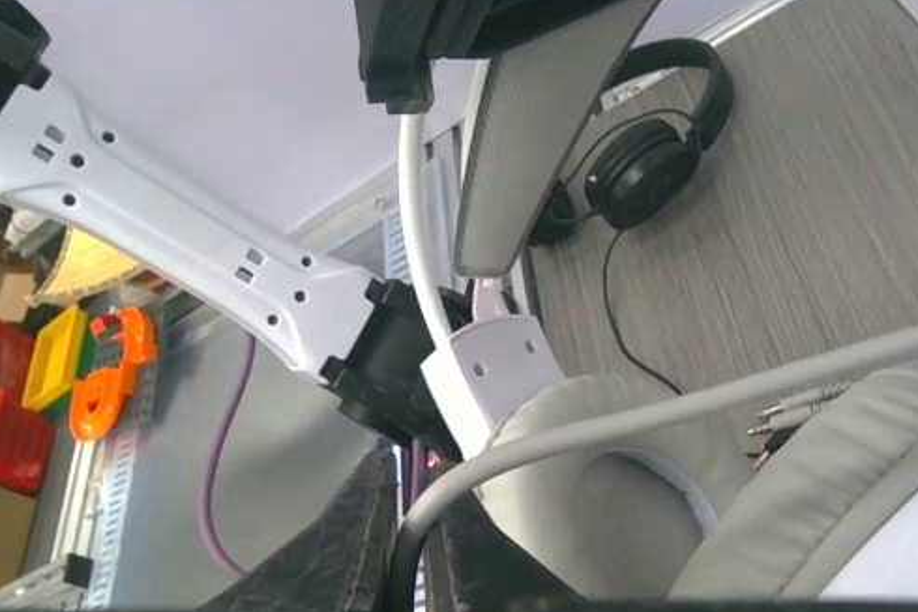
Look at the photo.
If a banner gradually covered the image from the bottom up, which of the ear cup at x=866, y=453 or the small black headphones at x=645, y=167 would be hidden first?
Answer: The ear cup.
With one ping from a sonar on the camera, would it pick up the echo off the small black headphones at x=645, y=167 after the one off the ear cup at x=866, y=453?
Answer: Yes.
Starting a slow upward pan at the bottom of the picture, which would a viewer see before the other: the small black headphones at x=645, y=167 or the ear cup at x=866, y=453?
Answer: The ear cup.
